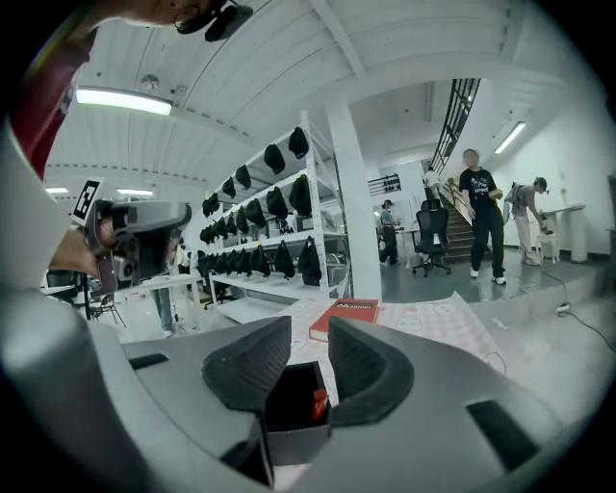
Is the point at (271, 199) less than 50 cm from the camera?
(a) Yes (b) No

b

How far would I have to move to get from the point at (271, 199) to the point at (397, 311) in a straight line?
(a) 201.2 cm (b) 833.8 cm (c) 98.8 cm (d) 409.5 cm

c

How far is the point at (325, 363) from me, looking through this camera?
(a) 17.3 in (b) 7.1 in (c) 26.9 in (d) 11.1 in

d

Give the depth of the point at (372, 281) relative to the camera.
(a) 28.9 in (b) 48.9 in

b

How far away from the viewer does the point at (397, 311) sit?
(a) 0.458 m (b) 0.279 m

a

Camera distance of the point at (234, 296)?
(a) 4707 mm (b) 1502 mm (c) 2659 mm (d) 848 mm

c

